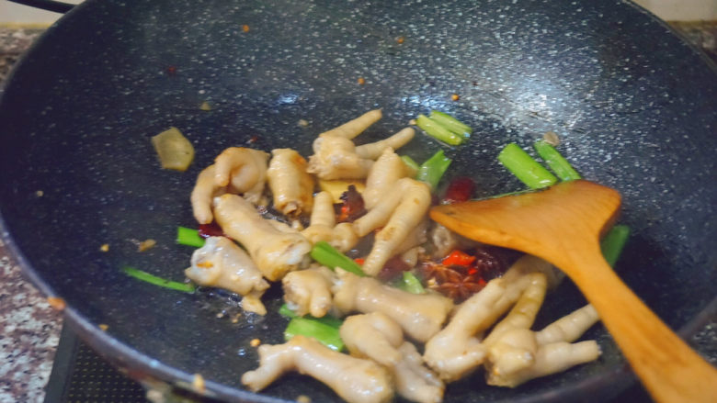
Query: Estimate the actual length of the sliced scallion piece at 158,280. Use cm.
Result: 3.2 centimetres
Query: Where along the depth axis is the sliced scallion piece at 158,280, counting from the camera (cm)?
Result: 40.3 centimetres
